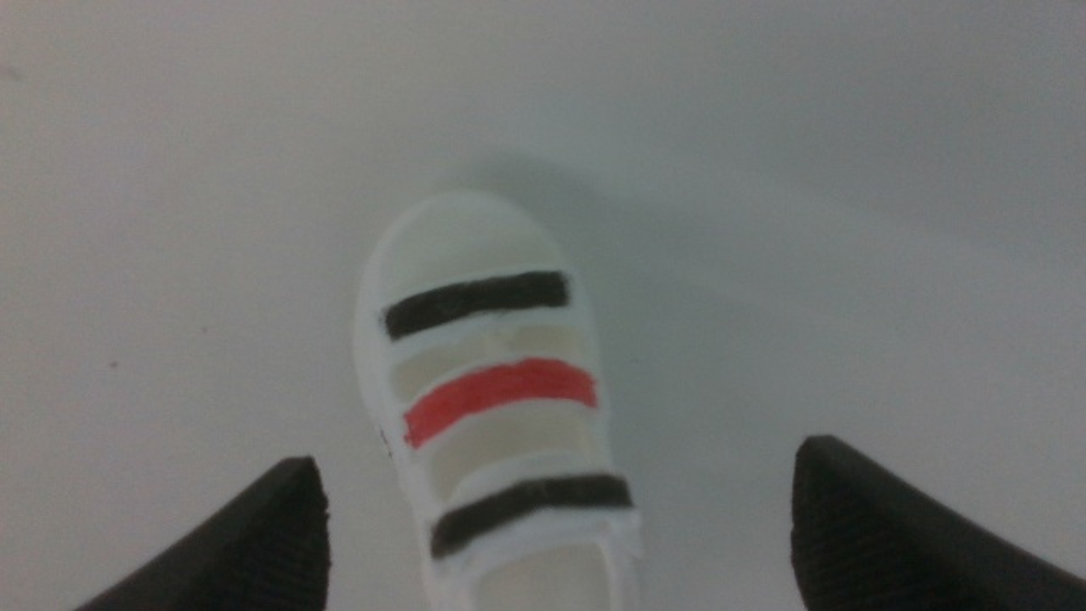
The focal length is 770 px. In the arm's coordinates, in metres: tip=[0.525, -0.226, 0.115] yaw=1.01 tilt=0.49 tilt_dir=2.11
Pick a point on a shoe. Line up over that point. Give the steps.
Shoe: at (492, 423)
Where the gripper would land: (523, 475)
Offset right in the picture ≈ -0.005 m
Offset up in the picture ≈ 0.010 m
Picture right, in the arm's axes = (cos(yaw), sin(yaw)) = (cos(1.01), sin(1.01)) = (0.532, 0.847)
Picture up, in the arm's axes = (-sin(yaw), cos(yaw)) = (-0.847, 0.532)
Move = offset right * picture right + offset up * picture up = -0.005 * (0.532, 0.847) + 0.010 * (-0.847, 0.532) = (-0.011, 0.001) m
Target = tip + move = (0.525, -0.226) + (-0.011, 0.001) = (0.514, -0.225) m
Distance to move = sqrt((-0.011)^2 + 0.001^2) = 0.011 m
Lined up before moving (within 0.02 m)? 0.011 < 0.02, so yes
